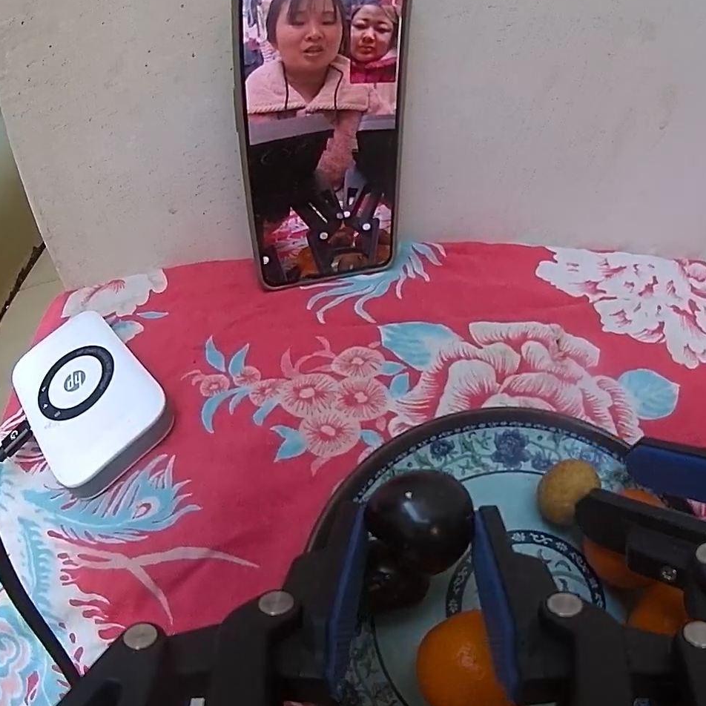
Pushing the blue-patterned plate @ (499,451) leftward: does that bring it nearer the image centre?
yes

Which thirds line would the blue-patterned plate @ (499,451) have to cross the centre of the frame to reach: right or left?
left

